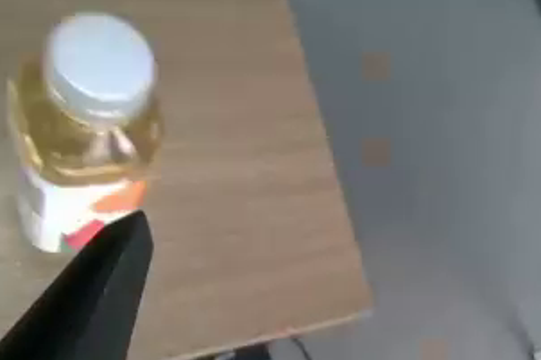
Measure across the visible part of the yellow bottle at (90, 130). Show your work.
True size ~ 6.1 cm
Endpoints: (14, 136), (160, 125)
Size in the image = sqrt((160 - 14)**2 + (136 - 125)**2) = 146 px
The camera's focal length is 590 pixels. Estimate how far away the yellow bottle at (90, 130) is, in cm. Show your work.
Depth = focal length * true size / size in the image = 590 * 6.1 / 146 = 24.7 cm
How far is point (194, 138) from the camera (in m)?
0.43
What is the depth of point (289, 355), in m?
1.16
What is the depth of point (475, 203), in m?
1.58
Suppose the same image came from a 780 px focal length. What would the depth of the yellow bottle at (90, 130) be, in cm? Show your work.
Depth = focal length * true size / size in the image = 780 * 6.1 / 146 = 32.6 cm
